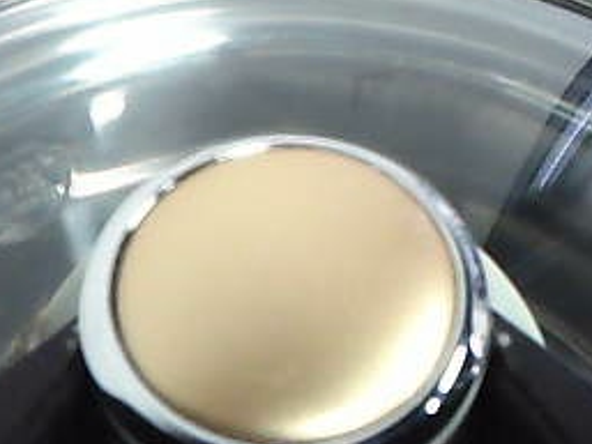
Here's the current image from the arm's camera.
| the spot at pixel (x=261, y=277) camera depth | 10.4 centimetres |
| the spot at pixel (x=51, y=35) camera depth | 21.4 centimetres |
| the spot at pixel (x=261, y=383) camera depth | 9.7 centimetres |
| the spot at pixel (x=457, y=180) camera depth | 21.7 centimetres |
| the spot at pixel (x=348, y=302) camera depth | 10.2 centimetres |
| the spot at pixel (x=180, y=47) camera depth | 21.6 centimetres |
